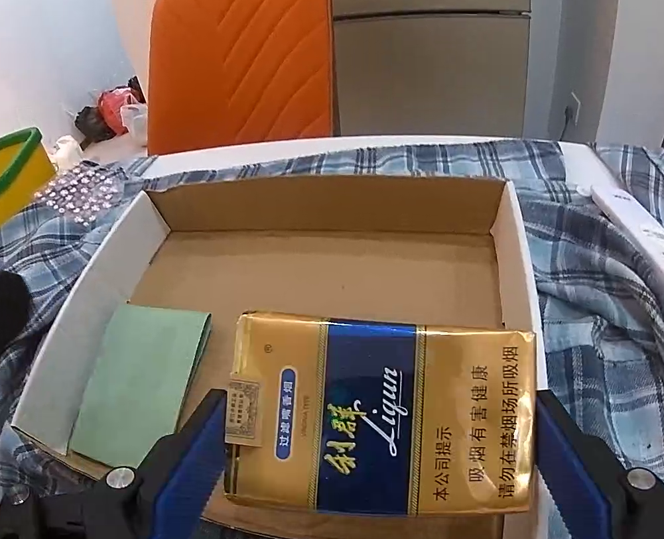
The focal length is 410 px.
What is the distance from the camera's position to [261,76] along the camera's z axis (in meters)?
0.495

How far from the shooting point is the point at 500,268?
0.207 meters

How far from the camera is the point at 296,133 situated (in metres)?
0.499

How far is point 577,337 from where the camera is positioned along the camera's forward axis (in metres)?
0.168

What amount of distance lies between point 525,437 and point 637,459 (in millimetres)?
93

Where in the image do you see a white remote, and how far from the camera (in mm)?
(659, 260), 164 mm

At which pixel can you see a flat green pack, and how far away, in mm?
[136, 386], 195 mm

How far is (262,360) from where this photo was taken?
11.2 cm

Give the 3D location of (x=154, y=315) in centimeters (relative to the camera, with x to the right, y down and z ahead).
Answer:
(-10.5, 2.6, 22.2)

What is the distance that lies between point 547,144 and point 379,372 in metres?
0.277

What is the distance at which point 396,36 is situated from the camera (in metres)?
0.807

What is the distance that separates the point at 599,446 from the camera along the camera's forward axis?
7.1cm

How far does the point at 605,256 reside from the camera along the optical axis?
0.632 feet

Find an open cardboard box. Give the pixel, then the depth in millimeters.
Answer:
(314,260), 242 millimeters

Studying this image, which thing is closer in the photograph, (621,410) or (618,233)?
(621,410)

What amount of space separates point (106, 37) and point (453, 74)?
288.5 centimetres

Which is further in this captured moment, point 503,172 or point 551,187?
point 503,172

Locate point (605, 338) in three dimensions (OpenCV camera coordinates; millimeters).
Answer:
(137, 34, 170)

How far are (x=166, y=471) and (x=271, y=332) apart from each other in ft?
0.167

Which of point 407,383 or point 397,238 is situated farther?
point 397,238
